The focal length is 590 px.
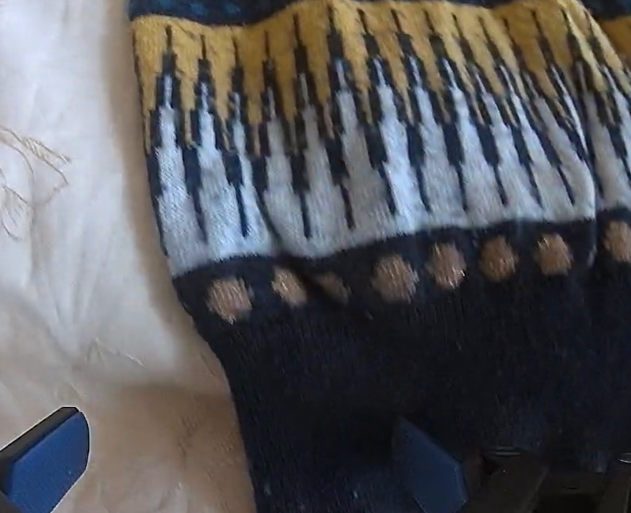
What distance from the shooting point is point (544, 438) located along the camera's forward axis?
0.524 feet

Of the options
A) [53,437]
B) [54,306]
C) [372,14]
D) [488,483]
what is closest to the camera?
[488,483]

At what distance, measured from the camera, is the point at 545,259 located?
0.537 ft

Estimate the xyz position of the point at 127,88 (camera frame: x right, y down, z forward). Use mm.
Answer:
(-60, -55, 178)

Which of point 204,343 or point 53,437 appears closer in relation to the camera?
point 53,437

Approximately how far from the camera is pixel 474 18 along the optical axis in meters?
0.20

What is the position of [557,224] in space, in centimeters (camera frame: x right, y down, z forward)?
(7.3, -1.0, 16.7)

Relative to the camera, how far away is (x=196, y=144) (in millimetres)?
168

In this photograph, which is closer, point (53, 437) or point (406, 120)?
point (53, 437)

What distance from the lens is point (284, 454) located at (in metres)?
0.15

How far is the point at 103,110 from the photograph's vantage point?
0.17 metres

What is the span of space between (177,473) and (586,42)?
8.10 inches

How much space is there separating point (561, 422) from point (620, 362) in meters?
0.03

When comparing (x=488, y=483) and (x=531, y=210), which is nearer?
(x=488, y=483)

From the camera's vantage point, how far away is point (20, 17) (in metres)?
0.18

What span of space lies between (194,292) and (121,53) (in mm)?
89

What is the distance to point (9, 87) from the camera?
0.17m

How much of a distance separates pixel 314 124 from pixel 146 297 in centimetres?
7.1

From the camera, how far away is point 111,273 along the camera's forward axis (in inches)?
6.23

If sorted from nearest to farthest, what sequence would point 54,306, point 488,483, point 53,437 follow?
point 488,483
point 53,437
point 54,306

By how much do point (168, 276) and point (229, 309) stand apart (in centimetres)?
2.0

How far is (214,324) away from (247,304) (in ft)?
0.04

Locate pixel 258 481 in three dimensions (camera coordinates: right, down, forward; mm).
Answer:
(-15, 61, 152)
